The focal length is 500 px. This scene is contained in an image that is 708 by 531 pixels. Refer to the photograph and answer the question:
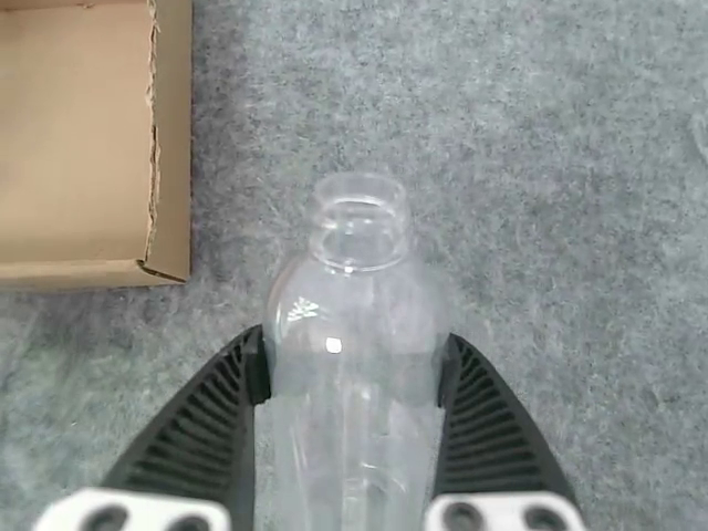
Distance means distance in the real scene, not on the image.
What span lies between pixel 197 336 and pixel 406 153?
0.477ft

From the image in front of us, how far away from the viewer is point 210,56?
28.2cm

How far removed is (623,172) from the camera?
26.8 cm

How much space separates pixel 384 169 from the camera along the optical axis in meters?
0.27

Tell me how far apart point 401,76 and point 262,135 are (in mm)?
84

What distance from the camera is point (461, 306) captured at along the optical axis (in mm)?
252

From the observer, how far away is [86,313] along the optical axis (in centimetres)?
25.2

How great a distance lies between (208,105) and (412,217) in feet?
0.42

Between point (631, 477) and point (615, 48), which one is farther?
point (615, 48)

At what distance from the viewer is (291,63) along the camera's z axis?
282mm

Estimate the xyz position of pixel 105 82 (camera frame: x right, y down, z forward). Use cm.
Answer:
(-14.5, -10.3, 27.9)

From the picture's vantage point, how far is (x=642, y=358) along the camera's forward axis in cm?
24.7

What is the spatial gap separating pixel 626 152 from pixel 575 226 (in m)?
0.05

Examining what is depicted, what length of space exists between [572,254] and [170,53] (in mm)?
222

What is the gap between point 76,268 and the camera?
0.679 feet

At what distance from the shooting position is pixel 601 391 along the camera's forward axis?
24.4 centimetres

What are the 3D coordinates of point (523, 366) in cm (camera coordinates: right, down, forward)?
(7.9, 4.9, 24.6)

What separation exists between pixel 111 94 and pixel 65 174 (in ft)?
0.17

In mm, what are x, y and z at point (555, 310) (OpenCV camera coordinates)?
(97, 22, 252)
